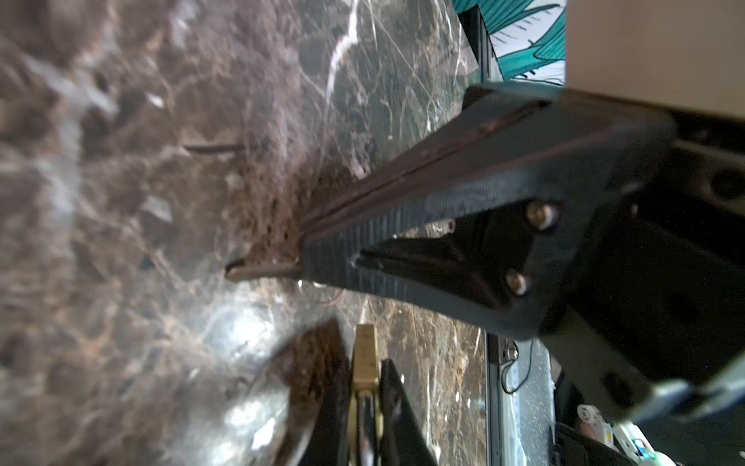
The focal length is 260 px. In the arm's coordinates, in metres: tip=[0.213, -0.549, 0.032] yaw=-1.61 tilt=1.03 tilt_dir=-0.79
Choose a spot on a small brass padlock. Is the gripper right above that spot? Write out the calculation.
Small brass padlock: pixel (365, 348)
Spot straight below the gripper: (338, 369)
Gap right in the picture ≈ -0.006 m, after correcting for the viewing angle (in raw pixels, the point is right of the landing spot)
Gap up in the picture ≈ 0.011 m
Picture right, in the arm's axes = (cos(yaw), sin(yaw)) = (cos(-1.61), sin(-1.61)) = (-0.039, -0.999)
Picture up, in the arm's axes = (-sin(yaw), cos(yaw)) = (0.999, -0.039)
Move = gap right × picture right + gap up × picture up = -0.006 × (-0.039, -0.999) + 0.011 × (0.999, -0.039) = (0.011, 0.006) m
Target = tip + move = (0.213, -0.549) + (0.011, 0.006) = (0.224, -0.543) m
Distance to move = √(0.011² + 0.006²) = 0.013 m
Lined up (within 0.02 m)? 0.013 < 0.02, so yes
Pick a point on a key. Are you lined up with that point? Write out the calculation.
Key: pixel (262, 269)
Spot straight below the gripper: (338, 369)
Gap right in the picture ≈ -0.038 m
Gap up in the picture ≈ 0.035 m
Picture right, in the arm's axes = (cos(yaw), sin(yaw)) = (cos(-1.61), sin(-1.61)) = (-0.039, -0.999)
Picture up, in the arm's axes = (-sin(yaw), cos(yaw)) = (0.999, -0.039)
Move = gap right × picture right + gap up × picture up = -0.038 × (-0.039, -0.999) + 0.035 × (0.999, -0.039) = (0.036, 0.037) m
Target = tip + move = (0.213, -0.549) + (0.036, 0.037) = (0.249, -0.512) m
Distance to move = √(0.036² + 0.037²) = 0.052 m
Lined up (within 0.02 m)? 0.052 ≥ 0.02, so no
